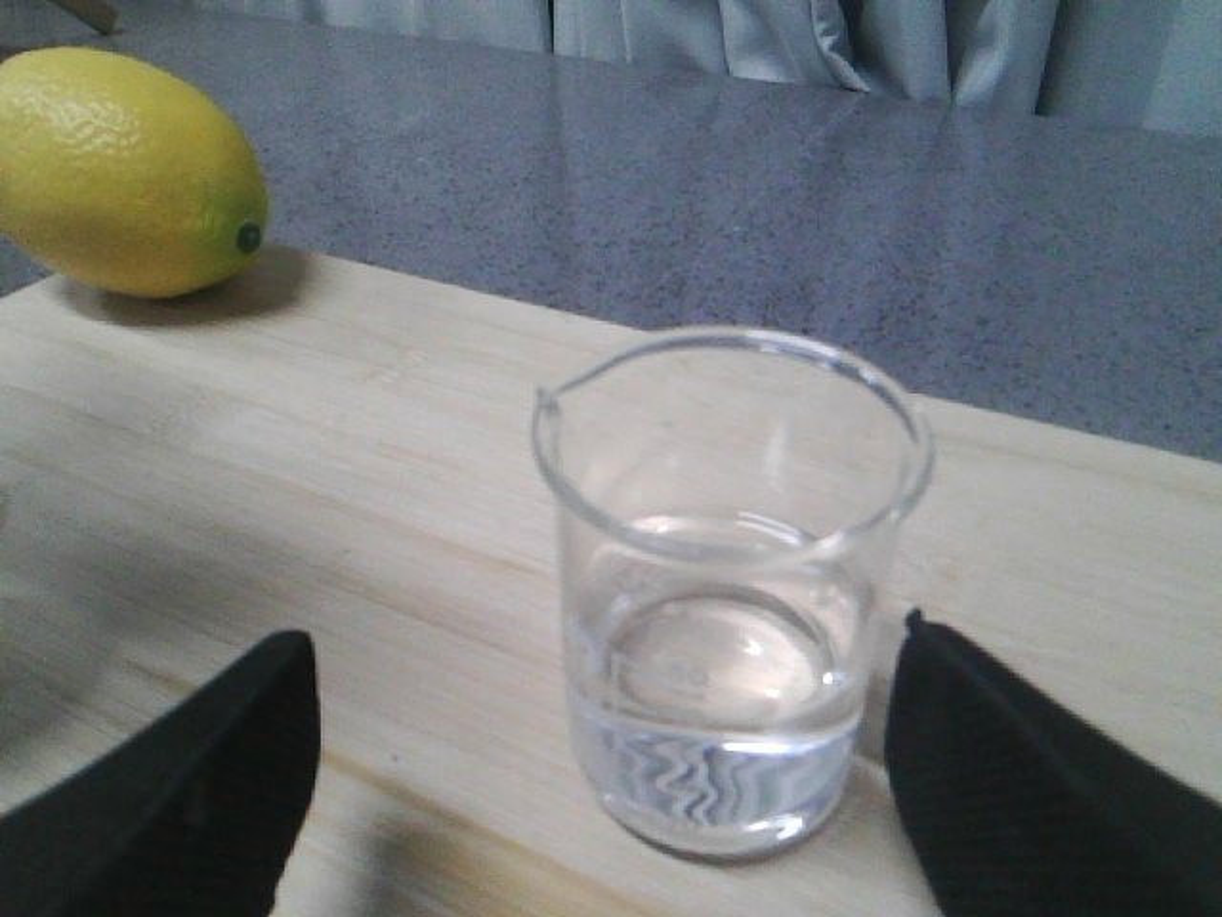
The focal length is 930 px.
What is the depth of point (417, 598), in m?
0.178
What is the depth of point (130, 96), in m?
0.247
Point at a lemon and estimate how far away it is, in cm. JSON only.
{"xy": [134, 191], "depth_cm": 24.1}
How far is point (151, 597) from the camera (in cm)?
17.9
